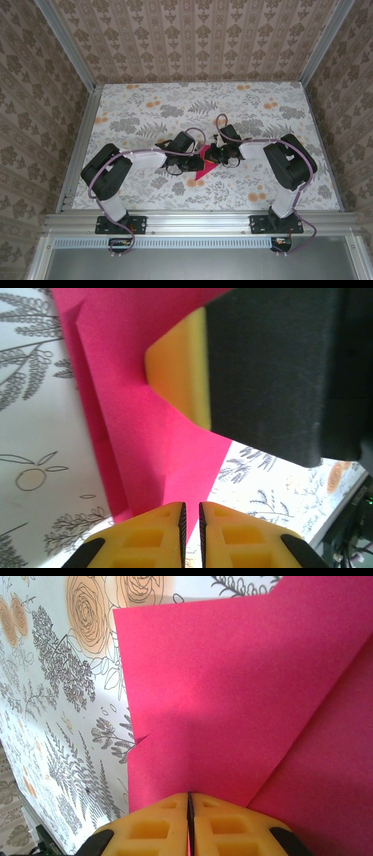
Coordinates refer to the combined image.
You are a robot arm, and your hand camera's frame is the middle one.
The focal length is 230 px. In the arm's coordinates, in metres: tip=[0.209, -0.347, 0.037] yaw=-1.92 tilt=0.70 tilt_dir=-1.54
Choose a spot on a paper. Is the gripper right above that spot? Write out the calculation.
Paper: pixel (140, 434)
Going straight down, the gripper lands at: (161, 490)
Gap right in the picture ~ -0.010 m
Gap up in the picture ~ 0.030 m
Picture right, in the arm's axes = (cos(yaw), sin(yaw)) = (cos(-1.92), sin(-1.92)) = (-0.342, -0.940)
Picture up, in the arm's axes = (-sin(yaw), cos(yaw)) = (0.940, -0.342)
Move = gap right * picture right + gap up * picture up = -0.010 * (-0.342, -0.940) + 0.030 * (0.940, -0.342) = (0.032, -0.001) m
New position = tip + move = (0.209, -0.347) + (0.032, -0.001) = (0.241, -0.348) m
Length of the move = sqrt(0.032**2 + (-0.001)**2) = 0.032 m
Lined up (within 0.02 m)? 0.032 >= 0.02, so no
